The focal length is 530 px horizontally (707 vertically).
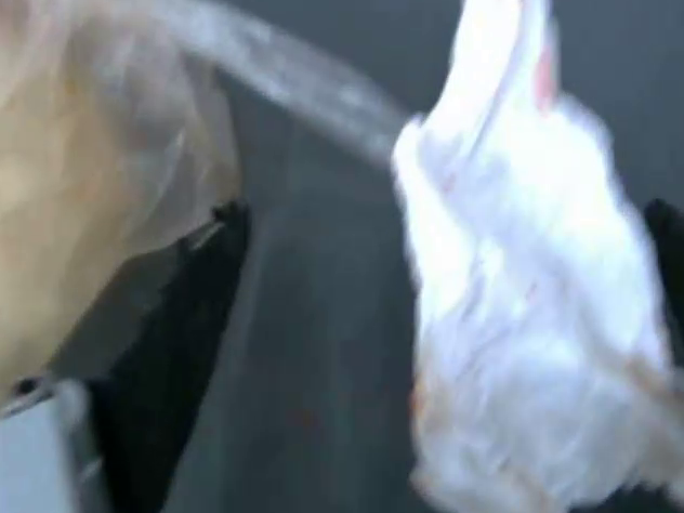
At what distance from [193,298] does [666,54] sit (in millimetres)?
141

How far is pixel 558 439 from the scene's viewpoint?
0.08 m

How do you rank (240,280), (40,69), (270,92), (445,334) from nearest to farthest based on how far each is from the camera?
(445,334) < (40,69) < (240,280) < (270,92)

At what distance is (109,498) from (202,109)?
0.07 meters

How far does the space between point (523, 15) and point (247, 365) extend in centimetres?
7.8

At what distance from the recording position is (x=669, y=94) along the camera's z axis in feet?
0.45

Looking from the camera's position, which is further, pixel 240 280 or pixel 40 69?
pixel 240 280

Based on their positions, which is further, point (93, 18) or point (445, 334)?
point (93, 18)

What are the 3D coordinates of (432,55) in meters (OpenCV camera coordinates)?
(0.027, -0.045, 0.155)

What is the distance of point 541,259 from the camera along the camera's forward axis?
0.257ft

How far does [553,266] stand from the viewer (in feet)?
0.26

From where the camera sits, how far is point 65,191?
104mm

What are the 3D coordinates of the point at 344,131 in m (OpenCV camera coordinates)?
(0.001, -0.025, 0.142)

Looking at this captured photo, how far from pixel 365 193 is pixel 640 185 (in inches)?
2.76

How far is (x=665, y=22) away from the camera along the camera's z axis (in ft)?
0.49

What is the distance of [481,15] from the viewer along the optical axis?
97mm

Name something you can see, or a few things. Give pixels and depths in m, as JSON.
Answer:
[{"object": "crumpled white tissue", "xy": [538, 303], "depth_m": 0.077}]

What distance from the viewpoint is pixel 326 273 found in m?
0.12
